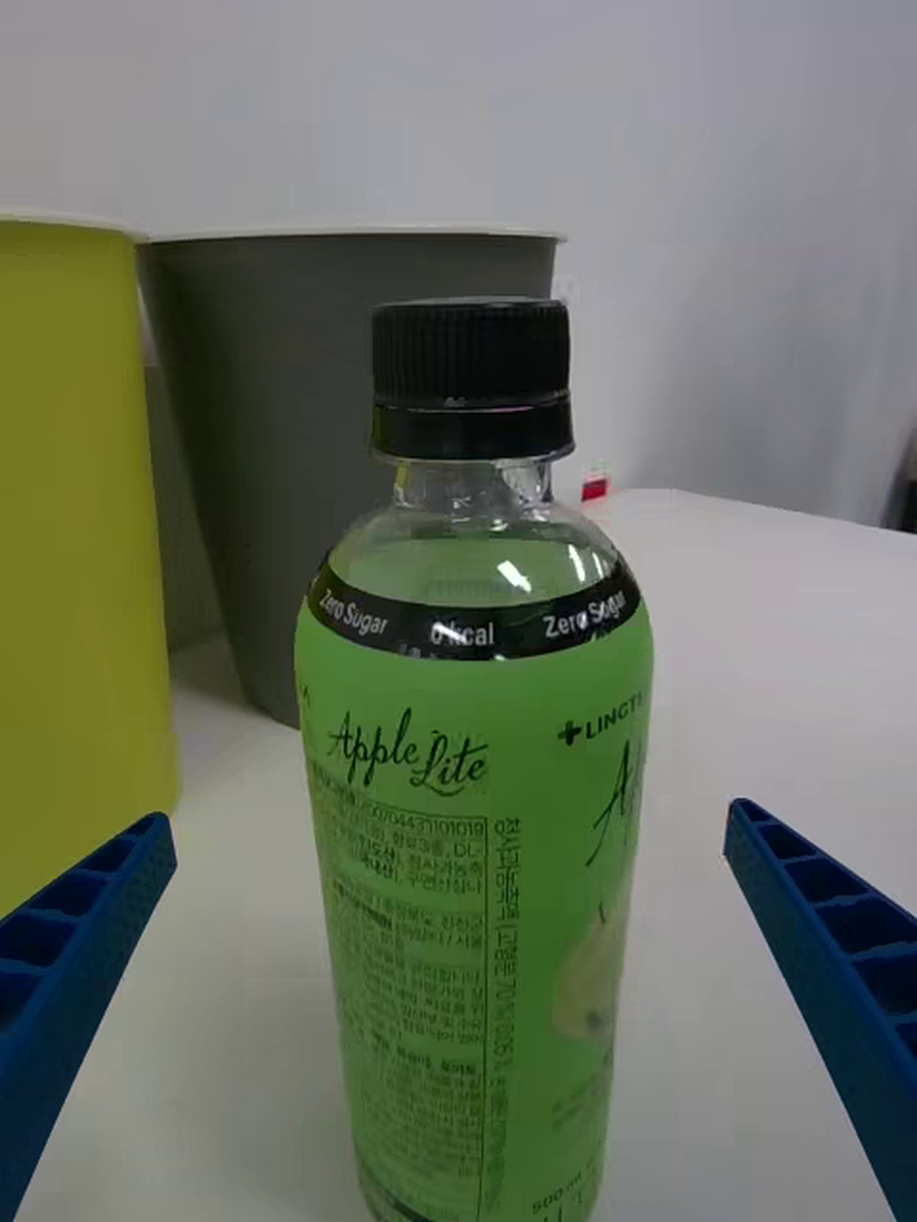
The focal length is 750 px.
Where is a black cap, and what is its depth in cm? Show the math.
Position in the image: (449, 375)
Endpoints: (375, 379), (568, 379)
Apparent span = 568 - 375 = 193 px
Real span ~ 2.9 cm
Distance from the camera = focal length * real span / apparent span = 750 * 2.9 / 193 = 11.3 cm
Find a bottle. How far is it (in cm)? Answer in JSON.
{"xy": [476, 694], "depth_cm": 10.5}
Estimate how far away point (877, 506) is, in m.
1.497
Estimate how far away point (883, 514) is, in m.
1.547
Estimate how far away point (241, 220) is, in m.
0.427
